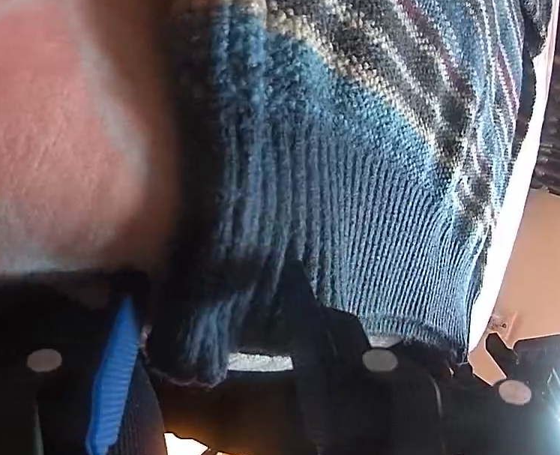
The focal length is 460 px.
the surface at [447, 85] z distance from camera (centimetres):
22.2
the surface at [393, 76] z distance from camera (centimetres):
16.8
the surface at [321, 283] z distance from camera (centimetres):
15.4
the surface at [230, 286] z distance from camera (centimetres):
11.4
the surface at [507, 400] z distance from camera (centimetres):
7.3
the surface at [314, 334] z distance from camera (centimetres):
9.5
